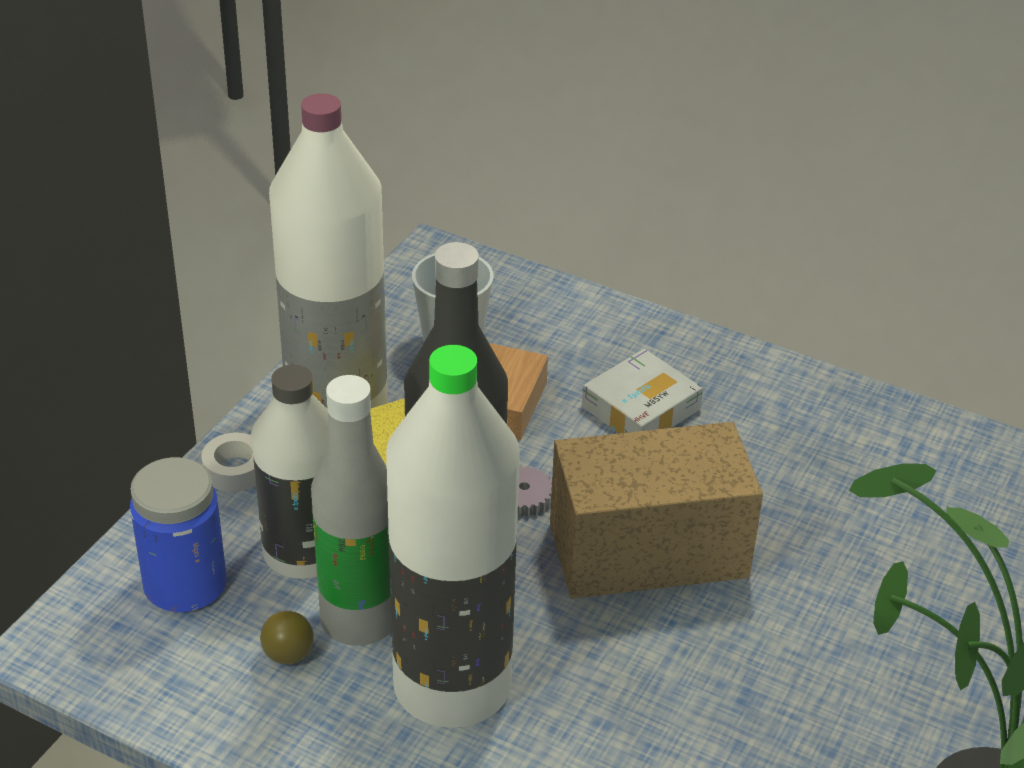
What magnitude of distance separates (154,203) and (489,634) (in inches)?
34.32

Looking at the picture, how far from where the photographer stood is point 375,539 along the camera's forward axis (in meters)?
1.28

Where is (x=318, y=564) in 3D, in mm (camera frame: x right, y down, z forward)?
(-143, 133, 1317)

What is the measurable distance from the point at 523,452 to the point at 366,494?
284 mm

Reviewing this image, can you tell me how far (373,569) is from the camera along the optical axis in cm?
130.3

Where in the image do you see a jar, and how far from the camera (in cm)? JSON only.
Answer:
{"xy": [178, 534], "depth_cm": 131.2}

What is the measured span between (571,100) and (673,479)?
1976 mm

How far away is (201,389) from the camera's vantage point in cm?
261.8

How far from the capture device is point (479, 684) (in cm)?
127.1

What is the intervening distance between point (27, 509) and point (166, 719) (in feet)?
2.25

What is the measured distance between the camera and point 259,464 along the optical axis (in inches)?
52.74

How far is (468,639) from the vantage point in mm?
1235

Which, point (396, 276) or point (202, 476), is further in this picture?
point (396, 276)

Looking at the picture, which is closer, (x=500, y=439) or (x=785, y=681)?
(x=500, y=439)

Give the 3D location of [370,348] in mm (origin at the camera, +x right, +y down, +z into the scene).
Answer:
(-116, -29, 1469)

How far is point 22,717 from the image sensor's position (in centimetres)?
204.5

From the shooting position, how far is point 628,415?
151.8cm

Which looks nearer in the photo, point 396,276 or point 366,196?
point 366,196
